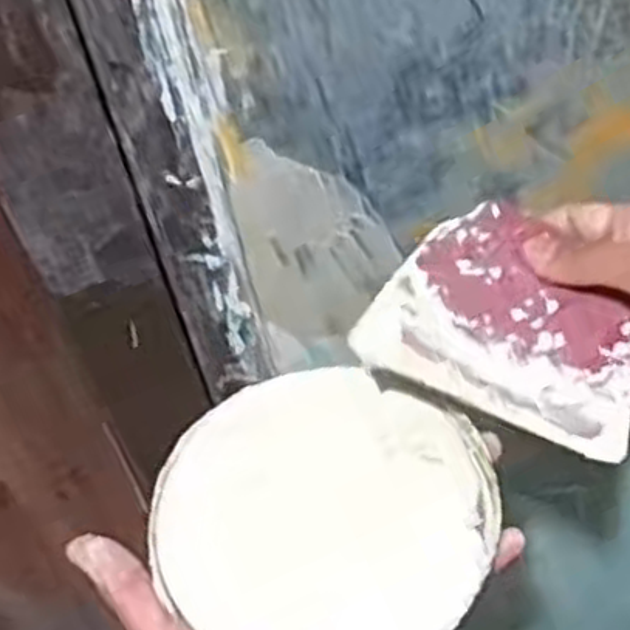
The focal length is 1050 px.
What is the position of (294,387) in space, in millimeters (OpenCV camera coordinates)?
(-9, 35, 505)

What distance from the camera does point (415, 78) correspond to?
1.634 feet

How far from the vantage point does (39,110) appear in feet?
1.721

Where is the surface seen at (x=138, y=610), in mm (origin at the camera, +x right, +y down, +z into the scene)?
(-72, 123, 441)

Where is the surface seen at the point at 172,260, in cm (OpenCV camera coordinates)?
(-7.8, -3.0, 60.4)

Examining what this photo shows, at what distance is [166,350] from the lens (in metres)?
0.661

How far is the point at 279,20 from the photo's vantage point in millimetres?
476

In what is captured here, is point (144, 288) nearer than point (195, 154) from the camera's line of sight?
No

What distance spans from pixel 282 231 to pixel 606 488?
1.190 feet

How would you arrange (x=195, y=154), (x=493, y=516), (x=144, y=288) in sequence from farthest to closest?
(x=144, y=288)
(x=195, y=154)
(x=493, y=516)

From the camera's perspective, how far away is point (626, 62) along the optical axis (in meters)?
0.490

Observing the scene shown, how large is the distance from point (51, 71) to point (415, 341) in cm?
21.2

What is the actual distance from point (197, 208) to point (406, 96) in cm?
12.8

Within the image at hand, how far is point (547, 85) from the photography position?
1.637 feet

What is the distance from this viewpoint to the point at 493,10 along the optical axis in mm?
468

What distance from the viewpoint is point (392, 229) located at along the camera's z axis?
0.574 metres

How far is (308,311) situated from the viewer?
0.616 metres

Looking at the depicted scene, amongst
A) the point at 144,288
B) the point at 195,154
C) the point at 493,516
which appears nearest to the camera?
the point at 493,516

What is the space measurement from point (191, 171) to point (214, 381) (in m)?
0.175

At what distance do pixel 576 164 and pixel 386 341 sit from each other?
0.518 feet

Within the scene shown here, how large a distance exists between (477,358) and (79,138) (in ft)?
0.746

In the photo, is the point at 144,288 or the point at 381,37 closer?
the point at 381,37

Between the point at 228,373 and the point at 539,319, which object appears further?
the point at 228,373
